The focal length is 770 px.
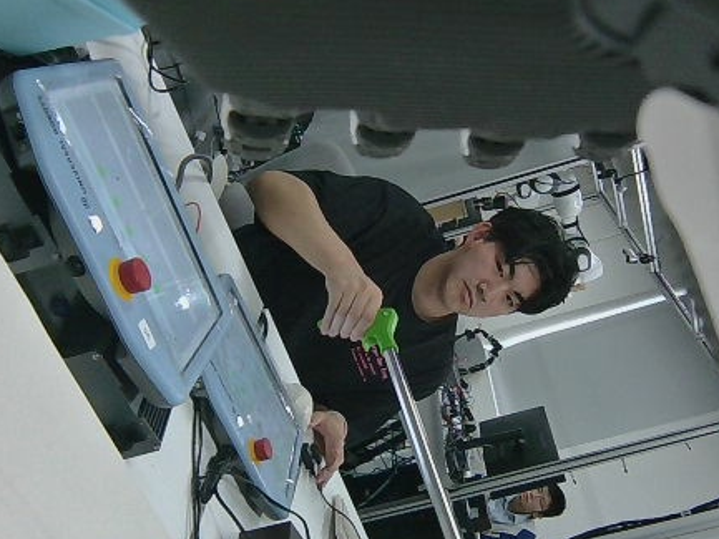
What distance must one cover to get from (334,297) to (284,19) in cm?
113.3

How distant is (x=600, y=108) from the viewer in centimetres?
9.1

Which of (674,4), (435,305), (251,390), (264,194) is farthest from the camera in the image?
(435,305)

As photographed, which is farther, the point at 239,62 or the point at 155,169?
the point at 155,169

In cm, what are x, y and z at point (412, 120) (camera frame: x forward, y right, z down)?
(9.6, 0.7, -1.8)

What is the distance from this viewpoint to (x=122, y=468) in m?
0.58

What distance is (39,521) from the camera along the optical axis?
483 mm

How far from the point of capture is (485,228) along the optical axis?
4.958ft

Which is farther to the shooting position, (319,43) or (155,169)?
(155,169)

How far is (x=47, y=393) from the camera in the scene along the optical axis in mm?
529

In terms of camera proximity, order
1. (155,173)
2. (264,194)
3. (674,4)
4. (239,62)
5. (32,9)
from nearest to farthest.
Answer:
(674,4) → (239,62) → (32,9) → (155,173) → (264,194)

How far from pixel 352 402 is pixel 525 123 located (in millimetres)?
1487

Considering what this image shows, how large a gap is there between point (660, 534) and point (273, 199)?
0.90 metres

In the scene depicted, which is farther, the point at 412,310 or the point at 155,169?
the point at 412,310

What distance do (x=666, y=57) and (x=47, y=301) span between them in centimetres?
62.1

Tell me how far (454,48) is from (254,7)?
0.070 ft

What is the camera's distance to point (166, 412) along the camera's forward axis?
704 mm

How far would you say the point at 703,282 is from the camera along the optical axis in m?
0.08

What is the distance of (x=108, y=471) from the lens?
1.871 feet

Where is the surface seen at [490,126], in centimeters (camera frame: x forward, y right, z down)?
(9.6, 1.6, -1.8)

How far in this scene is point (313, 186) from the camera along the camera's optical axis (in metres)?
1.45

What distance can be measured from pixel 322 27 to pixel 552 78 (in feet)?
0.09

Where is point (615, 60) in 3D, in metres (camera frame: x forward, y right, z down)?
(0.083, 0.028, -0.023)
